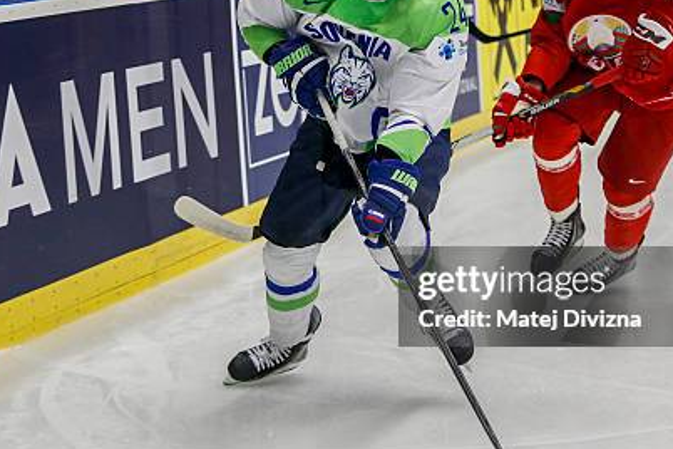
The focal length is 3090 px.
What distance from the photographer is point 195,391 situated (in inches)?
306

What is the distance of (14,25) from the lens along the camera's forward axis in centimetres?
854

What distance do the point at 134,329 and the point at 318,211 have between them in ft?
5.05

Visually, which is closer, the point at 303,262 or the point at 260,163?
the point at 303,262

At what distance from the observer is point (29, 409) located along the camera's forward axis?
7.47 m

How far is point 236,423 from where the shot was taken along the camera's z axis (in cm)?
726

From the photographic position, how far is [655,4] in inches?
337

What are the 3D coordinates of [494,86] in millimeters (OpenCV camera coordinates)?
(772, -674, 15055)

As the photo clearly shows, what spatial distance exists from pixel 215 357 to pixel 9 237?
650 millimetres

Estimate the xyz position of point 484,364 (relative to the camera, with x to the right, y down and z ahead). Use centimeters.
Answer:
(39, 37, 816)

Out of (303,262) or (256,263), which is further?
(256,263)

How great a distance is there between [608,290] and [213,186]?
1584mm

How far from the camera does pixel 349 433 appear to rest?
7.09 metres

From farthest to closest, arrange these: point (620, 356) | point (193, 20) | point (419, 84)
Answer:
point (193, 20) > point (620, 356) > point (419, 84)

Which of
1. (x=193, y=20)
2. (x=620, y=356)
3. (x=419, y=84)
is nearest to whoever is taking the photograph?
(x=419, y=84)

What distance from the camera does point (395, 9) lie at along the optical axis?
7.03 m

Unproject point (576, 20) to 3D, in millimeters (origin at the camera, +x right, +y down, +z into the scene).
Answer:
(697, -590, 8961)

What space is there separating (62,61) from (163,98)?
95 centimetres

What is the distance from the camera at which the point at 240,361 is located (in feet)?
25.7

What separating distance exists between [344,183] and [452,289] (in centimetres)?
222

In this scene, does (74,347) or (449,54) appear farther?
(74,347)

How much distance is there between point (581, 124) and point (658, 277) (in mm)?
827

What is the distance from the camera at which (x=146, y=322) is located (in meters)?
8.98
